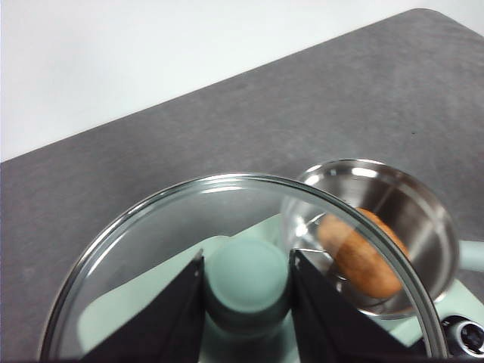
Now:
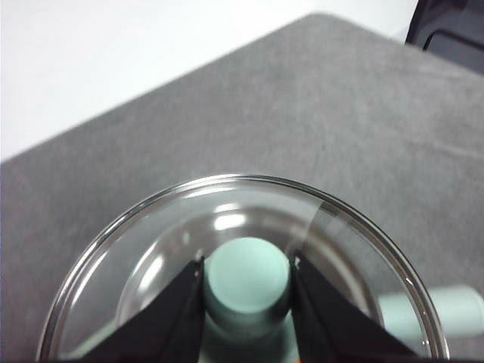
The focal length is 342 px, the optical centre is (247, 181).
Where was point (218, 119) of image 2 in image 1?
[322, 95]
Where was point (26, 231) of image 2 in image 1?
[176, 159]
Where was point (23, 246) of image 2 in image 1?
[175, 170]
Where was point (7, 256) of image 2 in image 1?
[164, 175]
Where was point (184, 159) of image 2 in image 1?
[293, 125]
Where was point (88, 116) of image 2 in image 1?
[219, 80]
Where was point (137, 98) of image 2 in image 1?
[256, 69]
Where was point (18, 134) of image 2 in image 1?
[170, 87]
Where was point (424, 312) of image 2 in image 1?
moved
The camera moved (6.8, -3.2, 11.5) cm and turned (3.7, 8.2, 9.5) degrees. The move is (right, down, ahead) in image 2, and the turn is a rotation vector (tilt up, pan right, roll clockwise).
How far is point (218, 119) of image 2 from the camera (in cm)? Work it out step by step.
Match in image 1: (322, 95)
Lens distortion: small
With the camera's turn undone = (322, 95) rotated by (-3.7, -8.2, -9.5) degrees = (259, 113)
Shift in x = 259 - 218 = 41 px
Pixels from centre = 259 - 247 = 12 px
Depth = (focal length * move right - pixels from centre * move ahead) / shift = (342 * 6.8 - 12 * 11.5) / 41 = (2325.6 - 138) / 41 = 2187.6 / 41 = 53.4 cm
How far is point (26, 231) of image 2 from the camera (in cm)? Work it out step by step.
Match in image 1: (176, 159)
Lens distortion: small
With the camera's turn undone = (176, 159) rotated by (-3.7, -8.2, -9.5) degrees = (122, 197)
Shift in x = 122 - 26 = 96 px
Pixels from centre = 122 - 247 = -125 px
Depth = (focal length * move right - pixels from centre * move ahead) / shift = (342 * 6.8 - (-125) * 11.5) / 96 = (2325.6 - (-1437.5)) / 96 = 3763.1 / 96 = 39.2 cm
